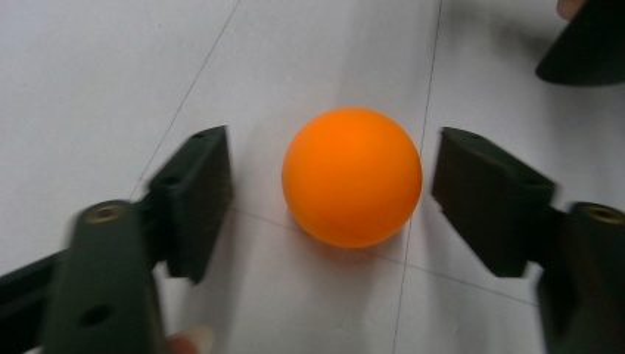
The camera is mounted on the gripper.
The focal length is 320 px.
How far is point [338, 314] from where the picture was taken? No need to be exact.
Roughly 10 cm.

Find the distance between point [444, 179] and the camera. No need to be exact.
That's 9 cm.

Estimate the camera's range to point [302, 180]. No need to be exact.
The depth is 8 cm.

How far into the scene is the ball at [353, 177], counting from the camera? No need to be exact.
Roughly 8 cm.

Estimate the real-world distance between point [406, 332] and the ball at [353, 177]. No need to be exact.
Approximately 6 cm.

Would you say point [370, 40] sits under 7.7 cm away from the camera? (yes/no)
No

